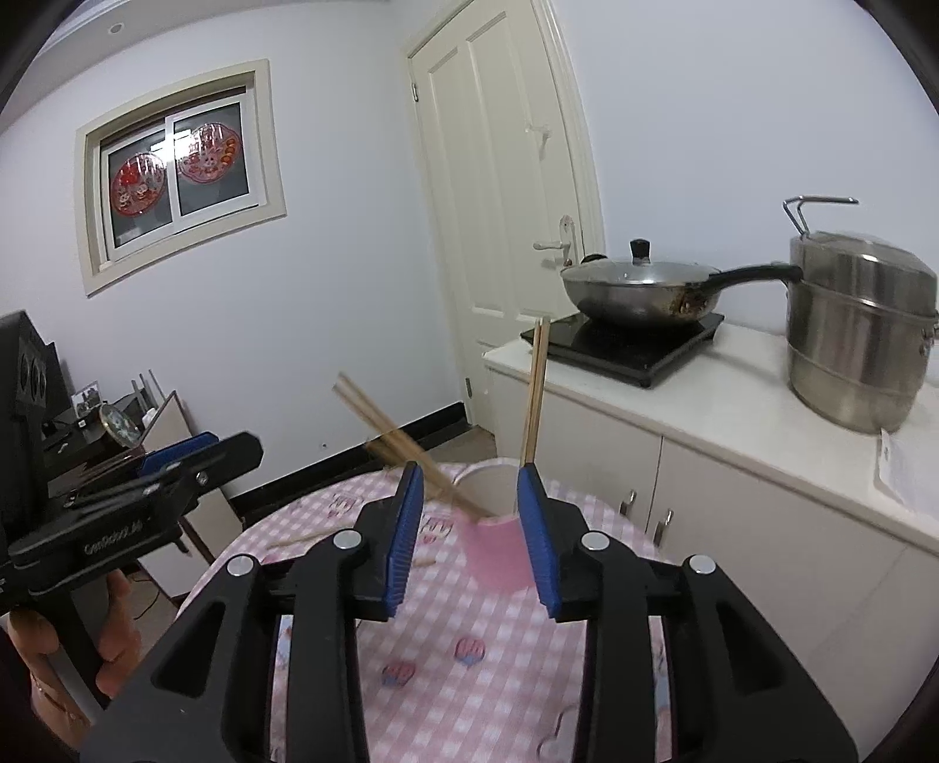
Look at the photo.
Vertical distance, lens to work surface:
0.31 m
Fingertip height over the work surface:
0.22 m
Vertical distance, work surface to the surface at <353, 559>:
0.25 m
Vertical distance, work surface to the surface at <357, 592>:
0.25 m
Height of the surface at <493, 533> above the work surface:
0.09 m
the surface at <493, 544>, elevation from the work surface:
0.08 m
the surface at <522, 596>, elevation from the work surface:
0.00 m
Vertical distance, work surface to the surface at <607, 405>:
0.06 m
